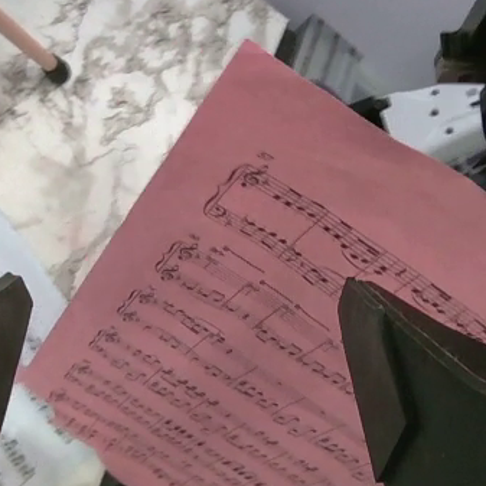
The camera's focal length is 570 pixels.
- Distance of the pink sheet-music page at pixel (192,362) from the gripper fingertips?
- approximately 8.2 cm
